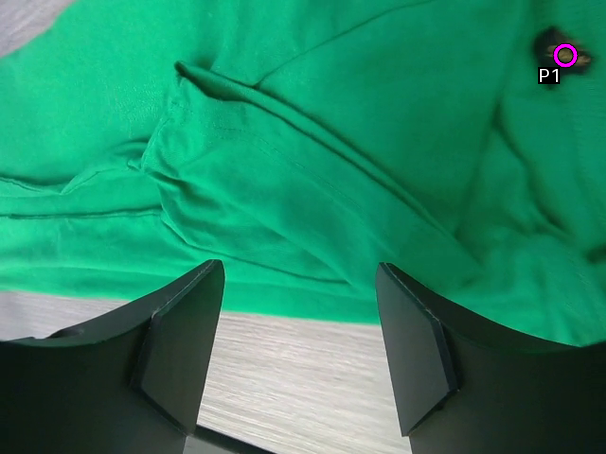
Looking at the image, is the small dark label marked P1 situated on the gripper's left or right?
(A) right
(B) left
(A) right
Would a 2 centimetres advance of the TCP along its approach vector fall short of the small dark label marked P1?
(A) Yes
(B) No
(A) Yes
